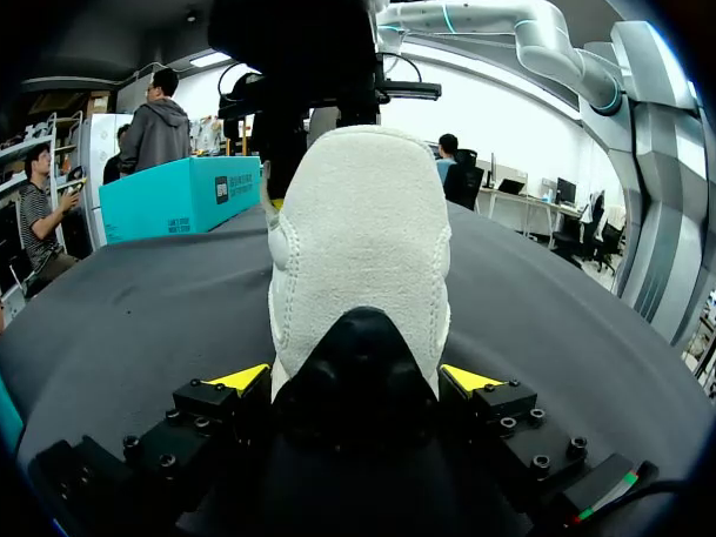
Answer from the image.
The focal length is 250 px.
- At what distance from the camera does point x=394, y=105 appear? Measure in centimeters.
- roughly 263.8 centimeters
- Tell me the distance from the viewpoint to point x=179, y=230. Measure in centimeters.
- roughly 35.2 centimeters
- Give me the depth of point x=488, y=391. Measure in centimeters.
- roughly 6.8 centimeters
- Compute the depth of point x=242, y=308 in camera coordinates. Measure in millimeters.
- roughly 186 millimeters
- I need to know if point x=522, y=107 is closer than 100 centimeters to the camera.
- no
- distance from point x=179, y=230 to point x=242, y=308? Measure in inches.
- roughly 11.6 inches
